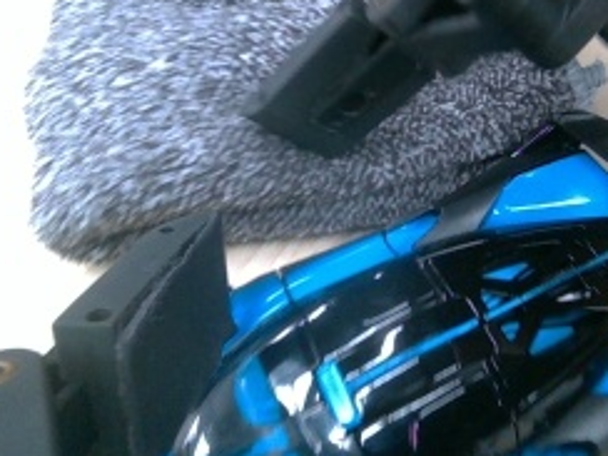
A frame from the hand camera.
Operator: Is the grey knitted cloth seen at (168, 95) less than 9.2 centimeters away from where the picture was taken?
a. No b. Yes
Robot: a.
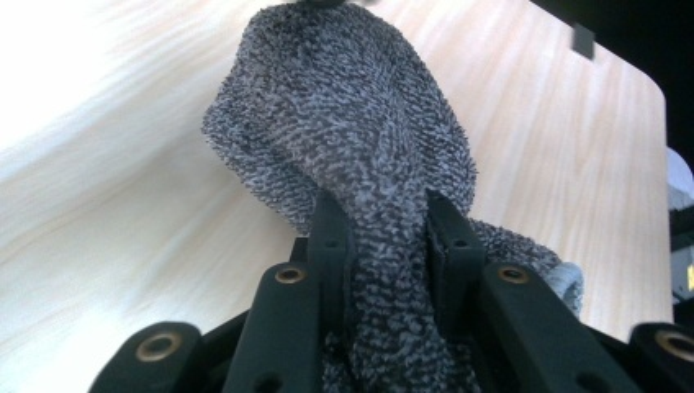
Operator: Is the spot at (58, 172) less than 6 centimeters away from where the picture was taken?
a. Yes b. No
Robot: b.
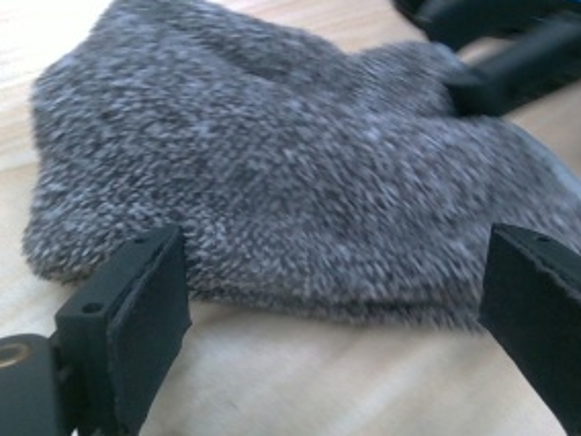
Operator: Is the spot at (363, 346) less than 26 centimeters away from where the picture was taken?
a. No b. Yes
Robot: b.
